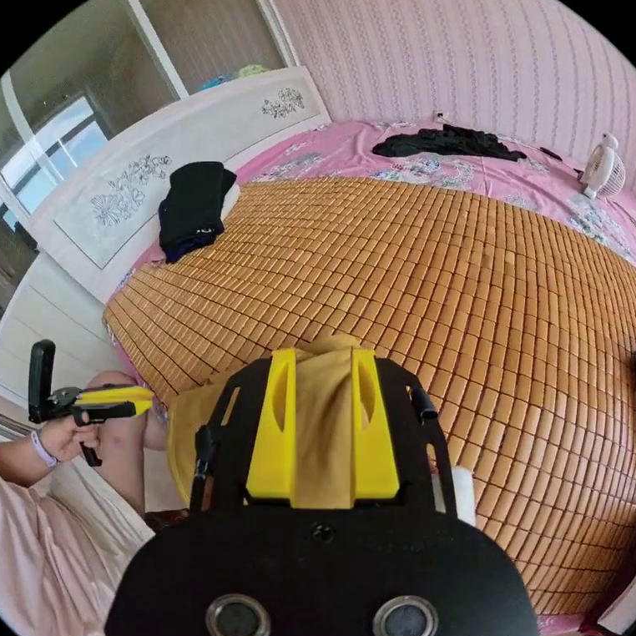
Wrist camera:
The spot at x=406, y=196 to the spot at x=452, y=307, how far?
a. 0.196 m b. 0.416 m
b. 0.416 m
Which sits closer to the camera, the spot at x=389, y=555 or the spot at x=523, y=275, in this frame?
a. the spot at x=389, y=555 b. the spot at x=523, y=275
a. the spot at x=389, y=555
Which is nearest the camera out of the spot at x=363, y=177 and the spot at x=386, y=257?
a. the spot at x=386, y=257 b. the spot at x=363, y=177
a. the spot at x=386, y=257
I'd like the distance from the camera to the spot at x=436, y=297.
a. 0.543 m b. 0.273 m c. 0.385 m d. 0.765 m
c. 0.385 m
What's the spatial distance between the spot at x=436, y=297 and the spot at x=363, y=177?
a. 0.174 m b. 0.579 m c. 0.318 m
b. 0.579 m
